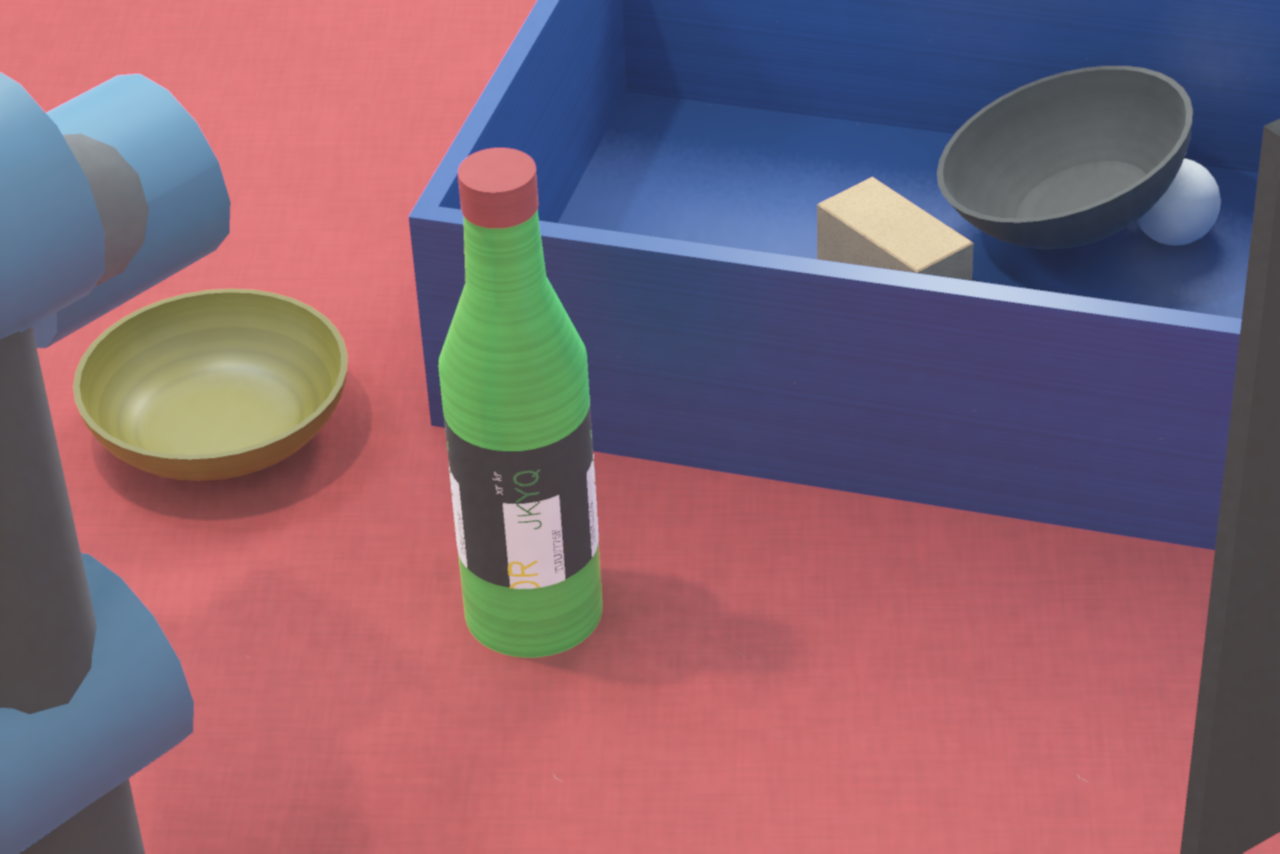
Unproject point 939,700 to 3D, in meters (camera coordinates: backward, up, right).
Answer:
(-1.223, -0.114, 0.125)

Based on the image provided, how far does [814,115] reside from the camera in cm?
155.8

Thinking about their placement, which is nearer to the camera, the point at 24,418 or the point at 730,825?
the point at 24,418

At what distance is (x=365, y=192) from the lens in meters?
1.525

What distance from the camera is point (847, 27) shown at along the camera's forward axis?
1.518m

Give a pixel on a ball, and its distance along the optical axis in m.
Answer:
(1184, 207), 1.428 m

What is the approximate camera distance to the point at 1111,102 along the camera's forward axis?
1.461 meters

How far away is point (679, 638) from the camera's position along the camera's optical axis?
49.51 inches

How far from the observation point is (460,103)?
158.6cm

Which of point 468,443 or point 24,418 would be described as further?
point 468,443

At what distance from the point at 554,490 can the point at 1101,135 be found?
16.30 inches

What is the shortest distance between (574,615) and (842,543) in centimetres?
13.3

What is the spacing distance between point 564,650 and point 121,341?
0.937ft

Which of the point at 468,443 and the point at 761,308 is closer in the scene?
the point at 468,443

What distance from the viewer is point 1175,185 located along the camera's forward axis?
4.688 ft

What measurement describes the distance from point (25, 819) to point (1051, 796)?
434 mm

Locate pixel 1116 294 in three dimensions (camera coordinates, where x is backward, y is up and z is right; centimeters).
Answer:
(-142.8, 6.4, 23.2)

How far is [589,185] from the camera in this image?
4.976 feet
